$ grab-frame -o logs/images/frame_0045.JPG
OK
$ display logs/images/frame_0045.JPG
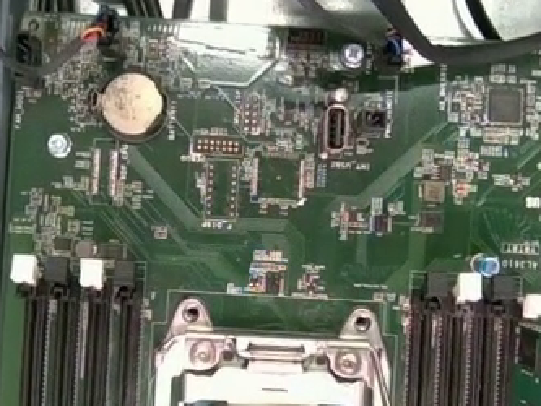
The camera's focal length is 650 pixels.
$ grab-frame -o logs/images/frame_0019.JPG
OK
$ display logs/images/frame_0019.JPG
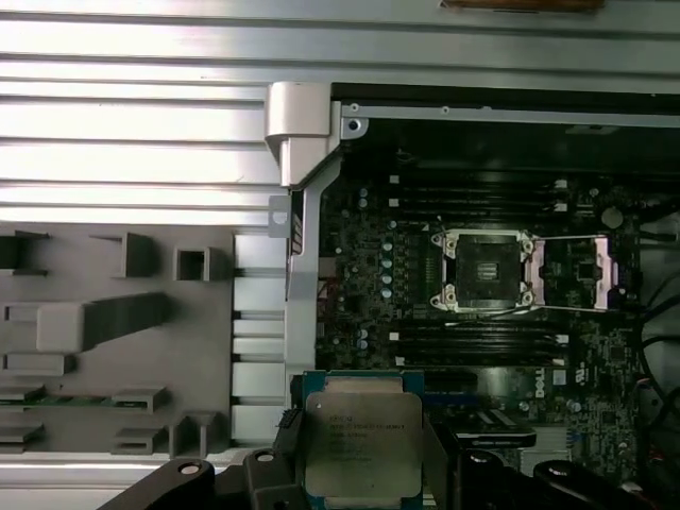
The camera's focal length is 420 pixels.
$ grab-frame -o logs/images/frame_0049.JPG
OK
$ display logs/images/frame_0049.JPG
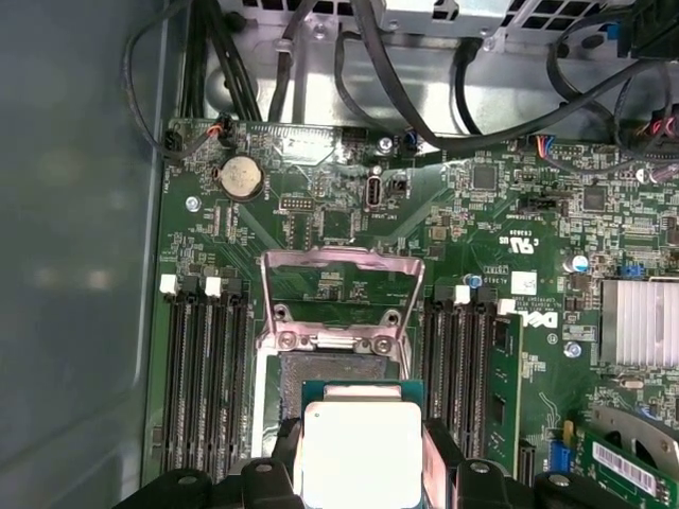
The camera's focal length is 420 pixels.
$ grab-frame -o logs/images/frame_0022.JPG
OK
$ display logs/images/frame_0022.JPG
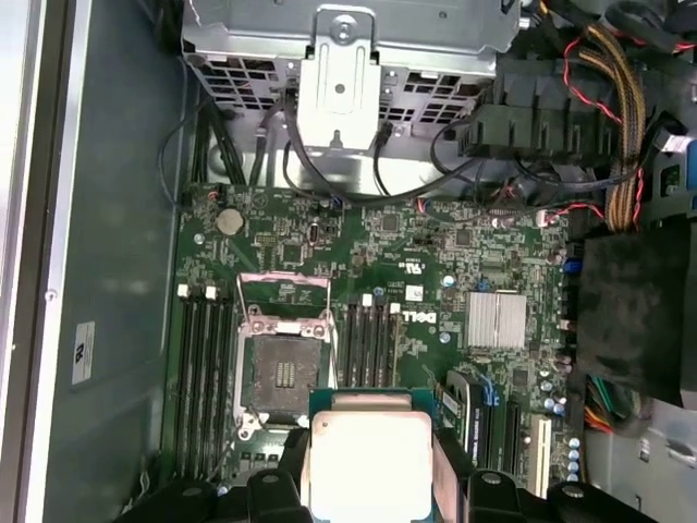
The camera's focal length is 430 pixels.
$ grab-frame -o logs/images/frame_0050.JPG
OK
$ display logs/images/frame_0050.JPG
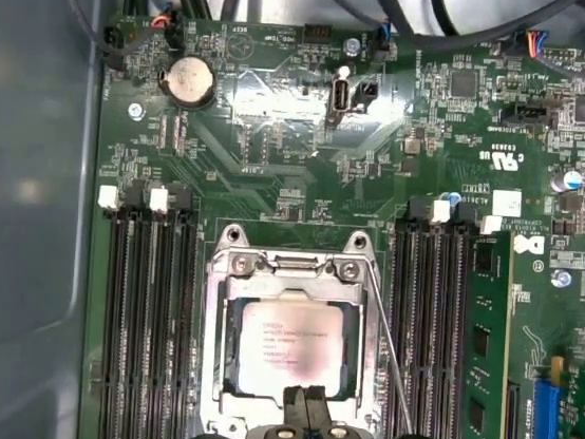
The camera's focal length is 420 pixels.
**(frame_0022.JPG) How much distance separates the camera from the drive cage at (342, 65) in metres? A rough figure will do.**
Approximately 0.26 m

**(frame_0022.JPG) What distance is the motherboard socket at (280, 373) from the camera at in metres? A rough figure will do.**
Approximately 0.33 m

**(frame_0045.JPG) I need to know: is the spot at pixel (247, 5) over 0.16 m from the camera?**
Yes

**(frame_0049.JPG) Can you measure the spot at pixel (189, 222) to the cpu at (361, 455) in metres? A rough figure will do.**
Approximately 0.14 m

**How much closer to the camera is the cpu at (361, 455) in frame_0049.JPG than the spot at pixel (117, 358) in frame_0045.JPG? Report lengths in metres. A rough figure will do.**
0.06 m

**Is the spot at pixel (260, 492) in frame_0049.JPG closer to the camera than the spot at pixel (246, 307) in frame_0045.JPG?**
Yes

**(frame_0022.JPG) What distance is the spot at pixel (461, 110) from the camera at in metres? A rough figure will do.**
Approximately 0.32 m

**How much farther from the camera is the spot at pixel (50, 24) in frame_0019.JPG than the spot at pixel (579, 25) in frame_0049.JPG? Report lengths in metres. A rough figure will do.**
0.19 m

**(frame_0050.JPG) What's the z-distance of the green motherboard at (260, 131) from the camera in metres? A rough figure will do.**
Approximately 0.19 m

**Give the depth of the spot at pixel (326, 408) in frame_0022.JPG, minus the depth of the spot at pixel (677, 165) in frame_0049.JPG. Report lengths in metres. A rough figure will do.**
-0.06 m

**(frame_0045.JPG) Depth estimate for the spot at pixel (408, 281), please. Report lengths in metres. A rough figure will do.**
Approximately 0.21 m

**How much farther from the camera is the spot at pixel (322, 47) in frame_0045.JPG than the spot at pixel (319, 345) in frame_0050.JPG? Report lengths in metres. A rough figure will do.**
0.04 m

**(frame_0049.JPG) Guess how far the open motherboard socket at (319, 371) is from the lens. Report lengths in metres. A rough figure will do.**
Approximately 0.20 m

